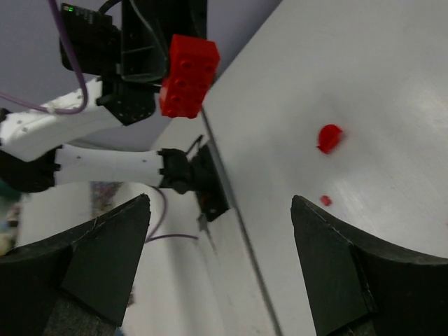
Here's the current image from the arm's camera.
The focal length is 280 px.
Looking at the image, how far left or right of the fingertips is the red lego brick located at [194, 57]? left 2.0 centimetres
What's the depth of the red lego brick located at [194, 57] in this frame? 19.1 centimetres
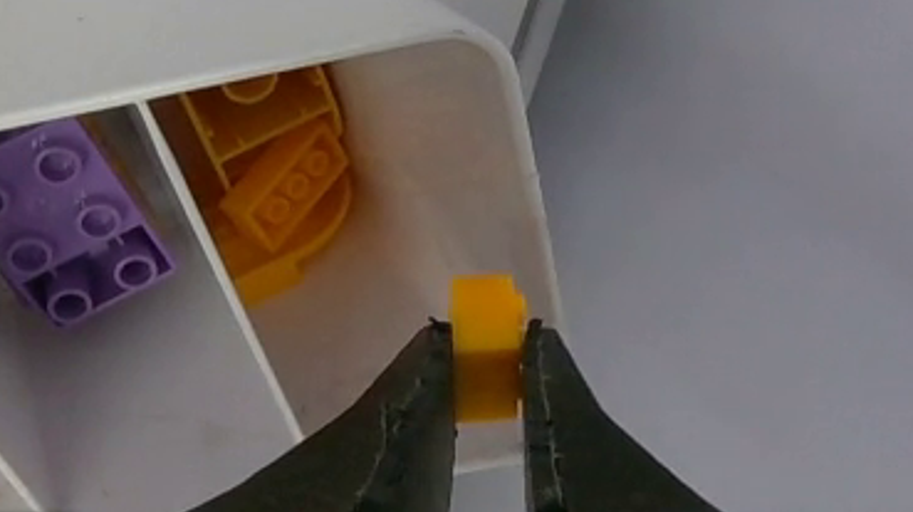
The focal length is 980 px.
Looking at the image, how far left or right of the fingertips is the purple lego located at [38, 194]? left 9.7 centimetres
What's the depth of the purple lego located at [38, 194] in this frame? 20.4 centimetres
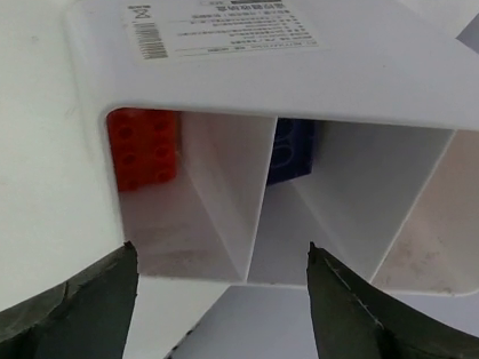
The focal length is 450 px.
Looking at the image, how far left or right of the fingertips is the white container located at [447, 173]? right 10.0 centimetres
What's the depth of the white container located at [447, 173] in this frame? 20.2 centimetres
